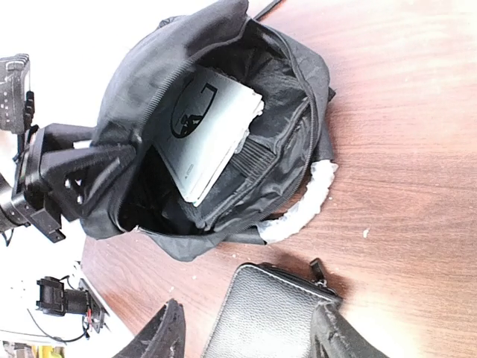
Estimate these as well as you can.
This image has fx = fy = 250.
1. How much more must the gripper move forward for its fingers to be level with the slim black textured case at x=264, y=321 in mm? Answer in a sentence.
It's 67 millimetres.
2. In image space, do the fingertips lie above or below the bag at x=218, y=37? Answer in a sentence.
In the camera image, the fingertips are below the bag at x=218, y=37.
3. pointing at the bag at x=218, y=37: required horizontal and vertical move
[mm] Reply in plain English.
22 millimetres to the left and 118 millimetres up in the tool frame.
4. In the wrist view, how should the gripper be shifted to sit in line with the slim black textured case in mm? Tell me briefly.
17 millimetres to the right and 106 millimetres down.
